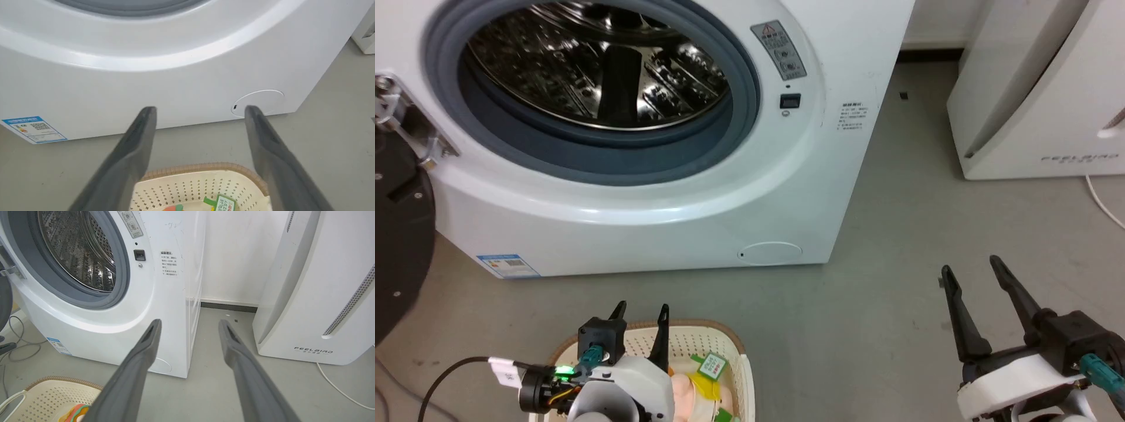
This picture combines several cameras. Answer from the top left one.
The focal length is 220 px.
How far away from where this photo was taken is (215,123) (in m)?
0.55

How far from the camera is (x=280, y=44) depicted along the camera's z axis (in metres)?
0.32

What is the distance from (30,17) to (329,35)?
0.41m

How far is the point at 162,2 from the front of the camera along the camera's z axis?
274 mm

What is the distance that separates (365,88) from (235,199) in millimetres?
512

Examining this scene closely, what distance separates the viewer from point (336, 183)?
458 millimetres

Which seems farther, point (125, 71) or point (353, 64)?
point (353, 64)

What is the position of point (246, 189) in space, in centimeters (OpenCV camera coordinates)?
(9.1, 13.2, 34.8)

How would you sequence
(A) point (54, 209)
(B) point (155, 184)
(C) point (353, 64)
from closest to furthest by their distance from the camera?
(B) point (155, 184) → (A) point (54, 209) → (C) point (353, 64)

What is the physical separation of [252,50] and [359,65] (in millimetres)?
528

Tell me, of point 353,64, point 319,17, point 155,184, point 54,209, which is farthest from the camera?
point 353,64

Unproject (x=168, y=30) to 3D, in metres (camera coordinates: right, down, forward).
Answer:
(-0.027, -0.104, 0.312)

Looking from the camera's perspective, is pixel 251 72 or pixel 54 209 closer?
pixel 251 72

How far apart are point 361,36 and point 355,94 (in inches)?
7.91

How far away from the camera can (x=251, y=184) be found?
33.0 cm

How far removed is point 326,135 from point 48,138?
0.64m

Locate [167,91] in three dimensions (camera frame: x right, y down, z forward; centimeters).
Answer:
(-3.5, -2.5, 39.6)

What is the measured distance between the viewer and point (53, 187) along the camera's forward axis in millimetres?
495

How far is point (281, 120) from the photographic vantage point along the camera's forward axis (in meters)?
0.55

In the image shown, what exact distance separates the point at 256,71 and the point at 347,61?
474 millimetres

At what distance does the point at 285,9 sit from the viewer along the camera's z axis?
0.910 feet

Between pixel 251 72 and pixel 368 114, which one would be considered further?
pixel 368 114

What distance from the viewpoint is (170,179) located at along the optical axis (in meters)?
0.35
